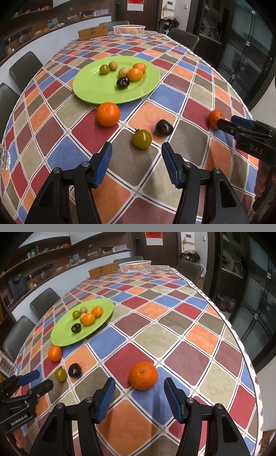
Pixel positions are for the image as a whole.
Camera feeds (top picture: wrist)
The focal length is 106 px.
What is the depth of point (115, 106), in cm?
16.7
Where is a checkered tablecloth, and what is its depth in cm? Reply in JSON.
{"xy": [120, 165], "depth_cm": 14.2}
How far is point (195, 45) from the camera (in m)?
0.471
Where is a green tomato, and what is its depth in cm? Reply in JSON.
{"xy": [141, 138], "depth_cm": 14.5}
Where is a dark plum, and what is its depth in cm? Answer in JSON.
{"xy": [163, 127], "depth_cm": 15.7}
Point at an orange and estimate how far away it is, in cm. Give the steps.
Position in the image: (108, 114)
Endpoints: (95, 114), (120, 114)
Span in pixels = 120 - 95 = 25 px
Actual span ~ 3.9 cm
Depth = focal length * actual span / span in pixels = 106 * 3.9 / 25 = 16.5 cm
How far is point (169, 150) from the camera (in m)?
0.096
